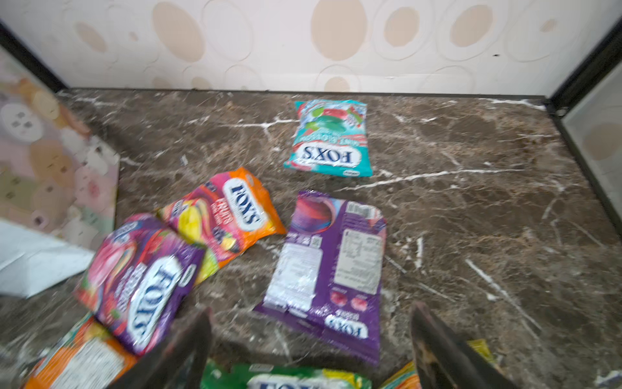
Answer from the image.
Shove the red-yellow packet seen at <225, 215> toward the teal packet seen at <331, 136>: does it go left or right in this picture?
[A] left
[B] right
-> B
If a photographer sorted just the teal packet seen at <331, 136> and the purple packet seen at <322, 295> into near and far layers, would the teal packet seen at <331, 136> go in the background or the foreground?
[A] the foreground
[B] the background
-> B
Pulled directly away from the camera, would the purple packet seen at <322, 295> lead the way ahead of the teal packet seen at <331, 136>?
[A] yes
[B] no
-> B
In the camera's view, which way would the teal packet seen at <331, 136> need to slide to line up with the red-yellow packet seen at <225, 215>: right or left?
[A] right
[B] left
-> B
